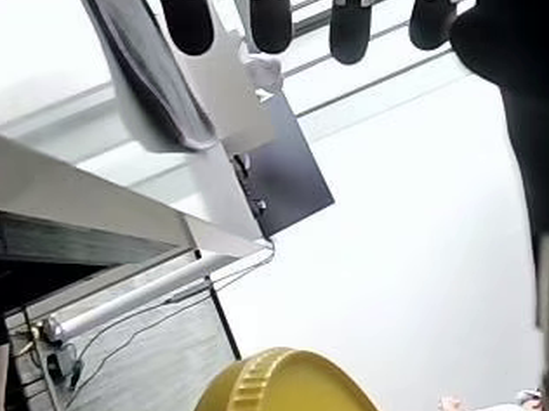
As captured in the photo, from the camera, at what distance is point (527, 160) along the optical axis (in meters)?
0.071

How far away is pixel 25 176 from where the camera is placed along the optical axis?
22.3 centimetres

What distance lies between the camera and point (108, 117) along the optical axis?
12.61 inches

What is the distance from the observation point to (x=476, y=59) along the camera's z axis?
0.208 ft

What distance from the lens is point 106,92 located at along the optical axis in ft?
1.104

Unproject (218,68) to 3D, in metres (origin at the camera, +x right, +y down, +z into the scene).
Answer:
(-0.104, -0.255, 1.009)

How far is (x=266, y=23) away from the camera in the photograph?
0.176 m

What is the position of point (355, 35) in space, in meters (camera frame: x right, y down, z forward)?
(0.026, -0.056, 0.172)

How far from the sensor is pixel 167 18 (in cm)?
16.4

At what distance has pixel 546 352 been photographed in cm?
8.6

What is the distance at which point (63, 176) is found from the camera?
241 millimetres
